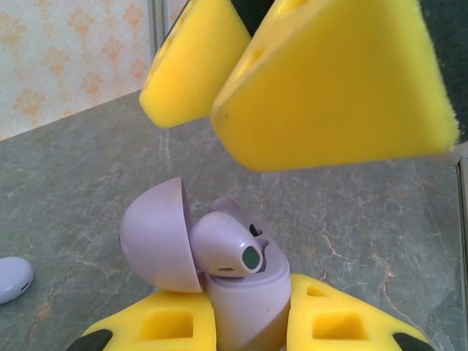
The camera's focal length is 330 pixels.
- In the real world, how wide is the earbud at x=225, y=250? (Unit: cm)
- 1.3 cm
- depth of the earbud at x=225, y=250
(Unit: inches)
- 2.6 in
